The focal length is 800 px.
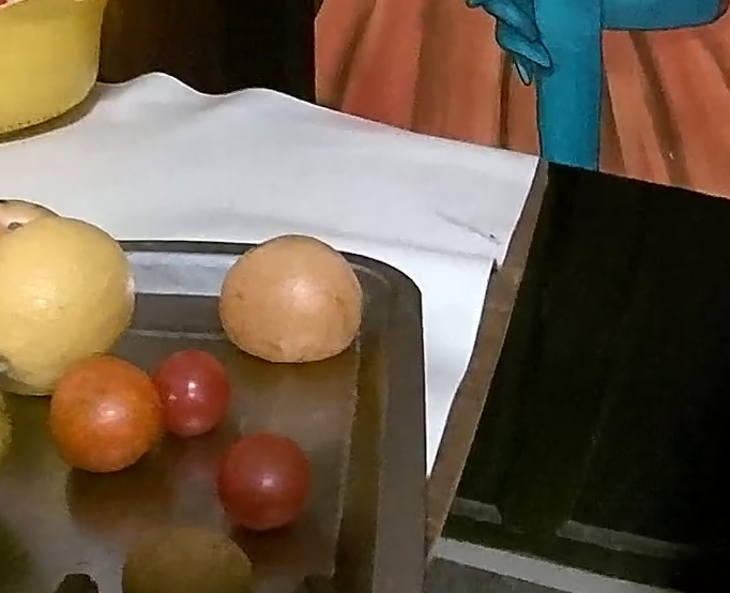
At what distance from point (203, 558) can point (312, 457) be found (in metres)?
0.07

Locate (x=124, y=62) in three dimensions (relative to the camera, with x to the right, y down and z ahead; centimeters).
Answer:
(-20.1, -20.9, 65.9)

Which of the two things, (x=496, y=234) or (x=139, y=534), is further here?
(x=496, y=234)

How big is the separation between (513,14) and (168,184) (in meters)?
0.48

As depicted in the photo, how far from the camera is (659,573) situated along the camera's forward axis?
1001 mm

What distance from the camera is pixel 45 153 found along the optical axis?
0.48 meters

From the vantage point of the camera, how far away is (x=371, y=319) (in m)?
0.29

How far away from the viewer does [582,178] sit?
822 mm

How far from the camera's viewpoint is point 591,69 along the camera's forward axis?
30.23 inches

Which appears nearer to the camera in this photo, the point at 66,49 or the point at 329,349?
the point at 329,349

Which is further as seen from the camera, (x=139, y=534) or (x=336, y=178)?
(x=336, y=178)

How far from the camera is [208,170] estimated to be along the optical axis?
1.513 feet

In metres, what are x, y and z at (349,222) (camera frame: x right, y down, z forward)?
(-0.007, -0.037, 0.399)

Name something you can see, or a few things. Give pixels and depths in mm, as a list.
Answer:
- small brown fruit (191, 586): 150 mm

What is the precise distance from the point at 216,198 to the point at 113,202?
0.06m

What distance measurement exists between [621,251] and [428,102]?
0.846 ft

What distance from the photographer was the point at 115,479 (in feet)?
0.69

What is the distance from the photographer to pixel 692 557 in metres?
0.98
